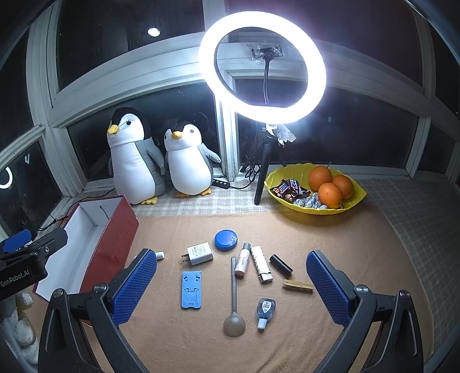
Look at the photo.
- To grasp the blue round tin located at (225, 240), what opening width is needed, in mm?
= 52
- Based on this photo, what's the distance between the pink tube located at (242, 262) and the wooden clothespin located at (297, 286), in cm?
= 12
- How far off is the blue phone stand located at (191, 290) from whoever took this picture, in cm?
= 30
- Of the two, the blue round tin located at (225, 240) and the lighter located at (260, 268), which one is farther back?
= blue round tin
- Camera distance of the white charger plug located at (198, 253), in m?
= 0.35
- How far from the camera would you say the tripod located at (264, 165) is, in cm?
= 45
